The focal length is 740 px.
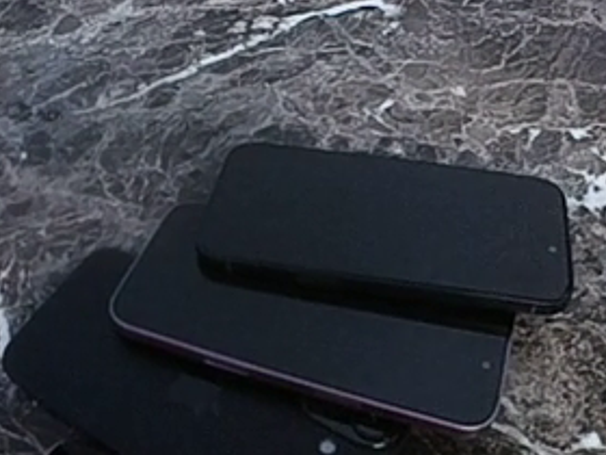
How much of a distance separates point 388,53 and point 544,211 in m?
0.120

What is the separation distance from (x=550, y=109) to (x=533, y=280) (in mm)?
107

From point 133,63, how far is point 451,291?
20.3 centimetres

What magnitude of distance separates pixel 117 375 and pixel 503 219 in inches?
6.35

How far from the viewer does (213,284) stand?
278 mm

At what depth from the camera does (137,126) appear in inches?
13.58

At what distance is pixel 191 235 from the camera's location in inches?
11.63

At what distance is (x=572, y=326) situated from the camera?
28.1cm

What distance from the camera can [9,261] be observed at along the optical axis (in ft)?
1.008

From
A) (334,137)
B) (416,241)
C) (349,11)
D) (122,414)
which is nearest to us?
(122,414)

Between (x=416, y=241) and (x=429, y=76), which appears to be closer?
(x=416, y=241)

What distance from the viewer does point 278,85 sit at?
35.5 centimetres

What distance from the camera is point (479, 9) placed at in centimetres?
38.0

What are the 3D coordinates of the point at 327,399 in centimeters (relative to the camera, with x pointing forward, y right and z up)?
(25.1, 0.9, -5.9)

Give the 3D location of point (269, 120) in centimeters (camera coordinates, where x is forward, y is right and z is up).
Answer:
(34.3, -1.5, 5.0)

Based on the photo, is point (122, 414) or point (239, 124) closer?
point (122, 414)

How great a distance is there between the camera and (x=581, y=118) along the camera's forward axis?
13.30 inches

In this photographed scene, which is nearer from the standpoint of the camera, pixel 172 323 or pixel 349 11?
pixel 172 323

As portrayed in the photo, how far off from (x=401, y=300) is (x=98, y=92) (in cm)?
18.8

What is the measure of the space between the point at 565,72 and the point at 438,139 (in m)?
0.084

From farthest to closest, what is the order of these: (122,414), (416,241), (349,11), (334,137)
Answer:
(349,11) → (334,137) → (416,241) → (122,414)

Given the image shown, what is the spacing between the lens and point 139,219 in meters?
0.316

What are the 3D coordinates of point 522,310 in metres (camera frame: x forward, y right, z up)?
(0.267, 0.082, -0.030)
